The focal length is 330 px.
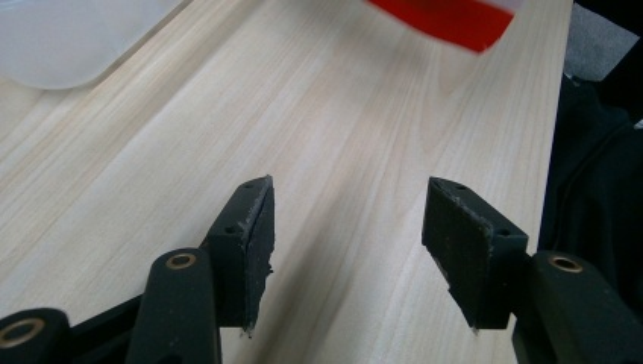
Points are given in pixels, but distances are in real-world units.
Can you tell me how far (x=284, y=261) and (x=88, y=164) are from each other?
0.291 feet

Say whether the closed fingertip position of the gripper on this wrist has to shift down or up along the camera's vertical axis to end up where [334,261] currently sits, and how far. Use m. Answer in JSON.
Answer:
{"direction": "down", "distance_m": 0.026}

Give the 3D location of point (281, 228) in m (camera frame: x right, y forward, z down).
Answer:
(-0.017, 0.138, 0.019)

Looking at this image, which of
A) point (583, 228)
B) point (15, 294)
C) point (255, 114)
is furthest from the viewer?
point (583, 228)

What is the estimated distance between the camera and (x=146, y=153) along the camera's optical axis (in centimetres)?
13.9

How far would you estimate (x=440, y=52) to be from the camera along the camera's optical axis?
7.87 inches

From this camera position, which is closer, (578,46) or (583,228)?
(583,228)

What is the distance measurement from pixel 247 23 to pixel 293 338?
15.8 centimetres

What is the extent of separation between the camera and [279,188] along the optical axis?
145 millimetres

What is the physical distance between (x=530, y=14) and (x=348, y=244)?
222 mm

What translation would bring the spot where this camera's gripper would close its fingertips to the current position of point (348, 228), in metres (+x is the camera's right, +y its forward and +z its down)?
(0.002, 0.031, 0.013)

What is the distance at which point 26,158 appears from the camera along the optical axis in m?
0.129

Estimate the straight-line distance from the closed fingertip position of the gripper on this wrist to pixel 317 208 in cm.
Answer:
3.4

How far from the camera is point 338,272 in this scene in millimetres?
136

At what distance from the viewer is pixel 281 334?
12.3 centimetres

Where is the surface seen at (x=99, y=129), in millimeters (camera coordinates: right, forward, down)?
(-95, 139, -22)

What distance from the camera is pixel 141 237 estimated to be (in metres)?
0.126

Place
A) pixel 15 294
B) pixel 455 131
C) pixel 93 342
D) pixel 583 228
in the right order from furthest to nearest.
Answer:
1. pixel 583 228
2. pixel 455 131
3. pixel 15 294
4. pixel 93 342

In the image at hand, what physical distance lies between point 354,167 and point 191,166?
2.86 inches

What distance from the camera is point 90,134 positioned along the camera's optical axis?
13.8 centimetres

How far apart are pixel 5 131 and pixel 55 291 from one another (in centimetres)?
7.0

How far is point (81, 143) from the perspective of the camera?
0.444ft

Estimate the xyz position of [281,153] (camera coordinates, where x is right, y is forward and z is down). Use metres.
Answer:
(-0.019, 0.152, -0.013)

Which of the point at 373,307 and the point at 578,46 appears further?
the point at 578,46

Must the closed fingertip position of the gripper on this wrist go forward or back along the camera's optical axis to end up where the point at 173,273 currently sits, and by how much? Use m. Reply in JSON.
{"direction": "back", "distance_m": 0.050}

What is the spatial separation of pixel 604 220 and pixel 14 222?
30.8cm

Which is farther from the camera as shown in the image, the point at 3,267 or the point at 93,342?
the point at 3,267
